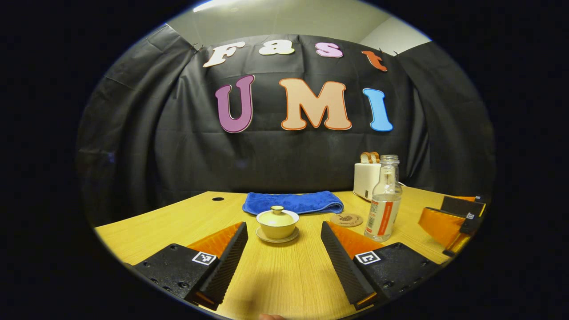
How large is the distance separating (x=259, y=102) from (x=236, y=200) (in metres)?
0.51

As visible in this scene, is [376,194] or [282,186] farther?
[282,186]

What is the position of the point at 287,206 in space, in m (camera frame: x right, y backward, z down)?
(0.000, -0.420, 0.151)

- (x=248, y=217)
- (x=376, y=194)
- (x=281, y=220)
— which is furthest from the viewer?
(x=248, y=217)

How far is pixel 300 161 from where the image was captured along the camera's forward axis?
0.66 meters

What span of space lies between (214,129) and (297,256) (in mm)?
721

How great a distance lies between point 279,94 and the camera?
0.61 metres

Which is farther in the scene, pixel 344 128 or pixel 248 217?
pixel 344 128

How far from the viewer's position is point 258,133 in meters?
0.64

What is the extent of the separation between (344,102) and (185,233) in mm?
827

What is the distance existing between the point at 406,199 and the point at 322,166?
43.2 centimetres

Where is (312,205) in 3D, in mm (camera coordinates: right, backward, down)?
(76, -426, 150)

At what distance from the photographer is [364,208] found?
1.338 ft

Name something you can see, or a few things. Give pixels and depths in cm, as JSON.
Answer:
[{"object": "folded blue towel", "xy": [293, 202], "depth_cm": 44.6}, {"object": "yellow teacup", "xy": [278, 224], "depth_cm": 23.3}, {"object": "round cork coaster", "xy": [346, 220], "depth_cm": 33.2}, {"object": "bottle", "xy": [384, 198], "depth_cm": 19.5}]

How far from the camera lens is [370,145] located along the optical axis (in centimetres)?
63.3

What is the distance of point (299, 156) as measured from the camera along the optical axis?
0.66 metres

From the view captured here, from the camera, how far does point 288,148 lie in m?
0.65

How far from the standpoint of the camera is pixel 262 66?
0.60 metres
